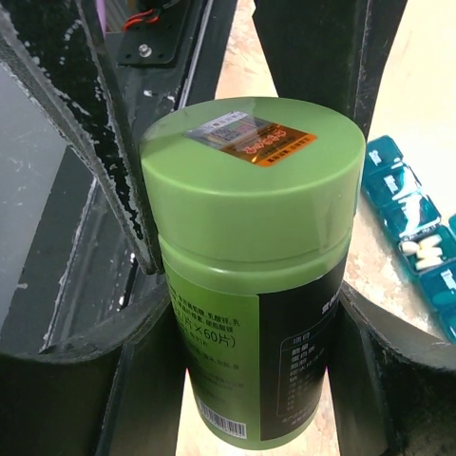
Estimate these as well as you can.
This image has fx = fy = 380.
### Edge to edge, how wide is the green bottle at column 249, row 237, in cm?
It's about 4.4 centimetres across.

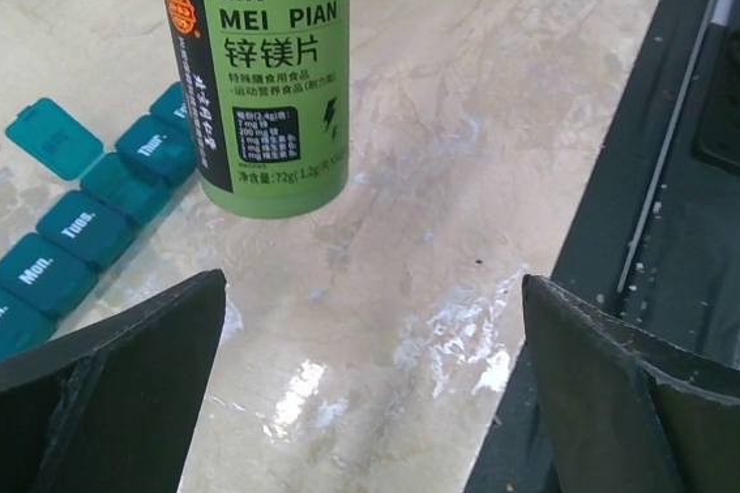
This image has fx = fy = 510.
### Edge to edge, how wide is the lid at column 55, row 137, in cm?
It's about 2.7 centimetres across.

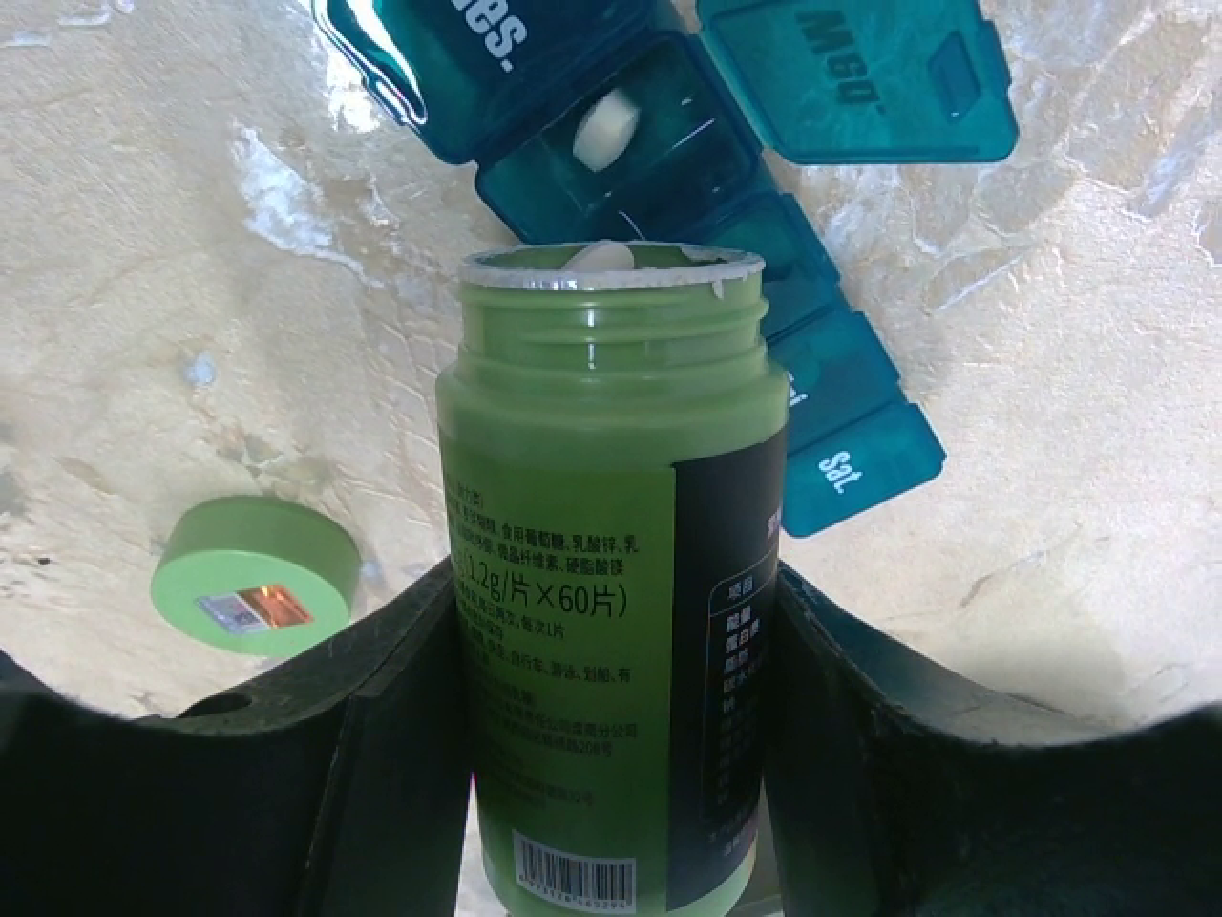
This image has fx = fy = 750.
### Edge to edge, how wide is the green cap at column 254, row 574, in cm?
It's about 4.7 centimetres across.

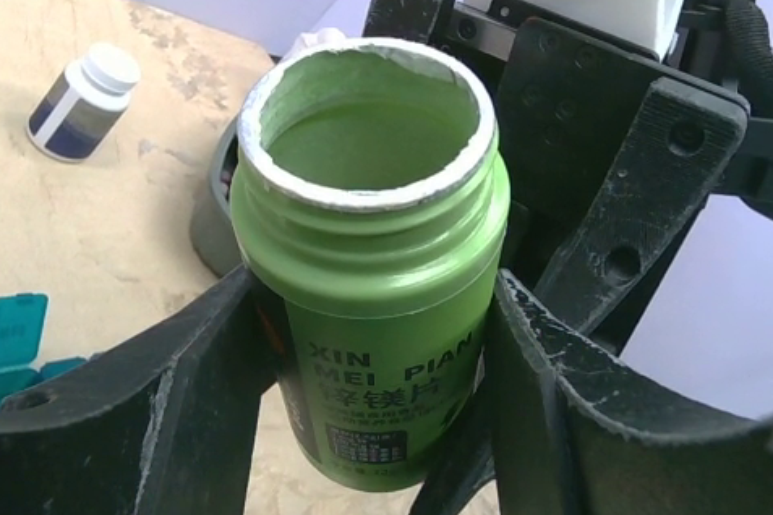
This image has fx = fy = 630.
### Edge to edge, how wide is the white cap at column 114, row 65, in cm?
It's about 3.8 centimetres across.

